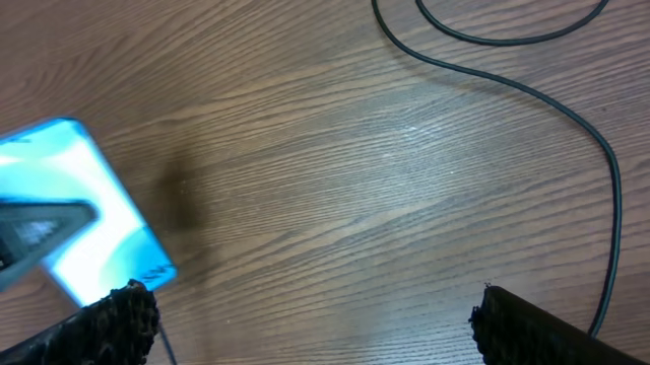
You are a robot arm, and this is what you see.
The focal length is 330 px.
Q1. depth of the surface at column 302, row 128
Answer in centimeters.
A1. 34.1 cm or so.

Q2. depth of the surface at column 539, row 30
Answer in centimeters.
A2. 28.3 cm or so.

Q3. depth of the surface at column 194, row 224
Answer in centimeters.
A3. 37.2 cm or so.

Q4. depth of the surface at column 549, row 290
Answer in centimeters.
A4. 27.2 cm or so.

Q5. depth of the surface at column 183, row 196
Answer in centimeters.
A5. 37.8 cm or so.

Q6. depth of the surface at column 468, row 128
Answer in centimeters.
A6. 29.6 cm or so.

